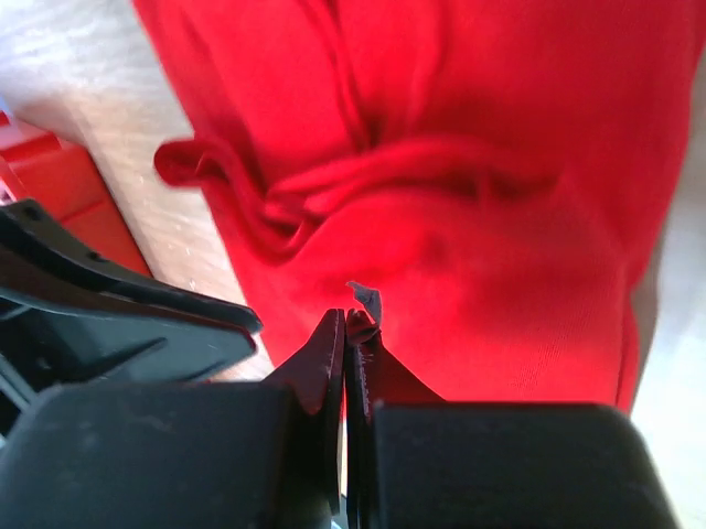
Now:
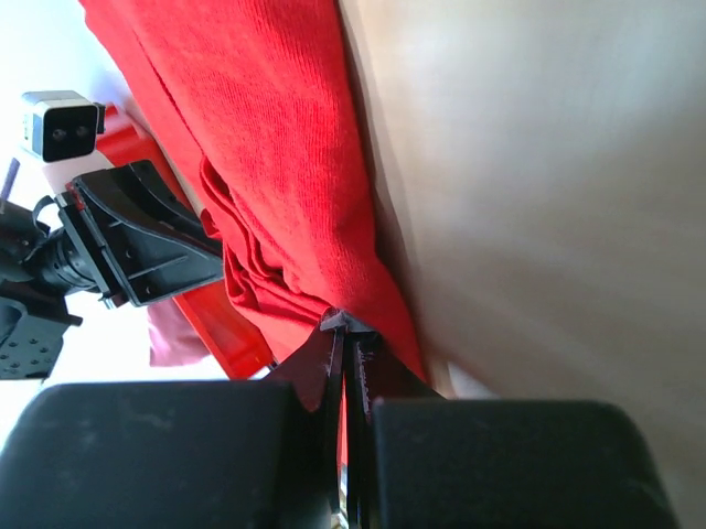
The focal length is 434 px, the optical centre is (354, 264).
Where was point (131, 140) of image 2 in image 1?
[59, 150]
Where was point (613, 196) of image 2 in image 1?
out of view
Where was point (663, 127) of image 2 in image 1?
out of view
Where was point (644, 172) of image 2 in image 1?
out of view
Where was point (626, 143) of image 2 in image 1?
out of view
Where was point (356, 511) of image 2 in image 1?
on the gripper
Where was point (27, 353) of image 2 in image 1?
out of view
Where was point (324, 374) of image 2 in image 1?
on the gripper
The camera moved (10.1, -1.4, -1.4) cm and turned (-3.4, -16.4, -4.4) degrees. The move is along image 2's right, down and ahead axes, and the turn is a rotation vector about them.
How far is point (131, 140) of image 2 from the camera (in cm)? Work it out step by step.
Same point in image 1: (59, 150)
Lens distortion: small
Corrected for the turn = (59, 150) rotated by (3.4, 16.4, 4.4) degrees = (220, 123)
Disparity in x = 220 − 131 = 89 px
Pixels from centre = 220 − 354 = -134 px
Depth = (focal length × move right − pixels from centre × move ahead) ÷ disparity = (434 × 10.1 − (-134) × (-1.4)) ÷ 89 = (4383.4 − 187.6) ÷ 89 = 4195.8 ÷ 89 = 47.1 cm
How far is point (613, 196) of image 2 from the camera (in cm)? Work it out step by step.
Same point in image 1: out of view, so can't triangulate
Depth ≈ 4.7 cm
